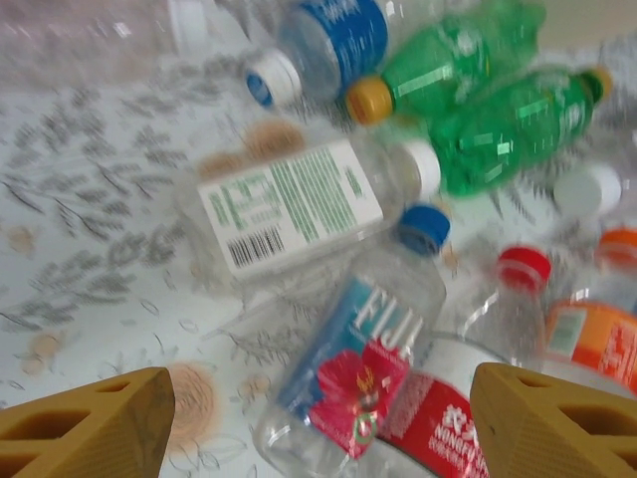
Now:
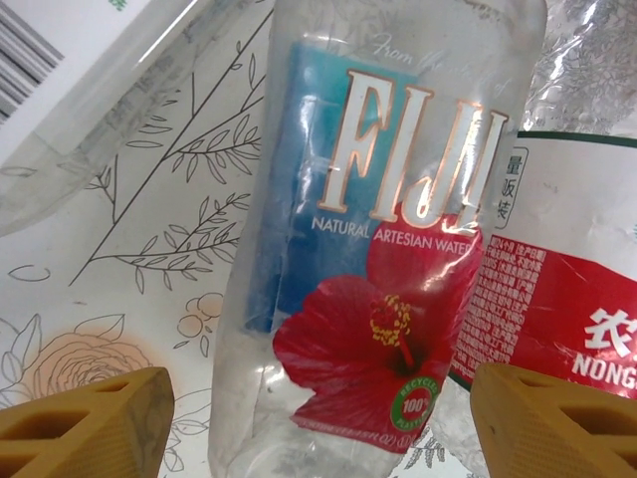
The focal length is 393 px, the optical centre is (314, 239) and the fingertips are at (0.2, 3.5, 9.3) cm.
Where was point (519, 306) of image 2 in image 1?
[418, 402]
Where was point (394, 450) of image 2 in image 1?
[349, 453]
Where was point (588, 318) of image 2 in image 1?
[445, 408]
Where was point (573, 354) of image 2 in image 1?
[436, 423]
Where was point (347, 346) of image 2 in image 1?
[345, 381]
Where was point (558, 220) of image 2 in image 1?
[441, 366]
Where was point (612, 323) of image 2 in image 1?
[455, 412]
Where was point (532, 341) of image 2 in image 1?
[420, 416]
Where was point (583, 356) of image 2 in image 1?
[440, 425]
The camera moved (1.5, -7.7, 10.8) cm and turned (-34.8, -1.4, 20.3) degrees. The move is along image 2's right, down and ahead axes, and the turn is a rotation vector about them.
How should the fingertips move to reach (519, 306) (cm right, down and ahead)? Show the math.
In image 1: (418, 402)
Lens distortion: small
Corrected for the turn = (418, 402) rotated by (34.8, 1.4, -20.3) degrees = (432, 112)
Parallax in y = 112 - 306 = -194 px
Pixels from centre = 112 - 239 = -127 px
Depth = (focal length * move down - pixels from centre * move ahead) / parallax = (393 * (-7.7) - (-127) * 10.8) / (-194) = (-3026.1 - (-1371.6)) / (-194) = -1654.5 / (-194) = 8.5 cm
Right of the camera = (x - centre x) * depth / focal length = (519 - 314) * 8.5 / 393 = 4.4 cm
Down from the camera = (y - centre y) * depth / focal length = (306 - 239) * 8.5 / 393 = 1.4 cm
Offset = (right, down, depth) - fingertips = (4.4, 1.4, 8.5) - (0.2, 3.5, 9.3) = (4.2, -2.1, -0.8) cm
Between the fingers? no
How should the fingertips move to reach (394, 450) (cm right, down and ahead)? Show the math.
In image 1: (349, 453)
Lens distortion: small
Corrected for the turn = (349, 453) rotated by (34.8, 1.4, -20.3) degrees = (379, 177)
Parallax in y = 177 - 450 = -273 px
Pixels from centre = 177 - 239 = -62 px
Depth = (focal length * move down - pixels from centre * move ahead) / parallax = (393 * (-7.7) - (-62) * 10.8) / (-273) = (-3026.1 - (-669.6)) / (-273) = -2356.5 / (-273) = 8.6 cm
Right of the camera = (x - centre x) * depth / focal length = (394 - 314) * 8.6 / 393 = 1.8 cm
Down from the camera = (y - centre y) * depth / focal length = (450 - 239) * 8.6 / 393 = 4.6 cm
Offset = (right, down, depth) - fingertips = (1.8, 4.6, 8.6) - (0.2, 3.5, 9.3) = (1.6, 1.1, -0.7) cm
Between the fingers? yes
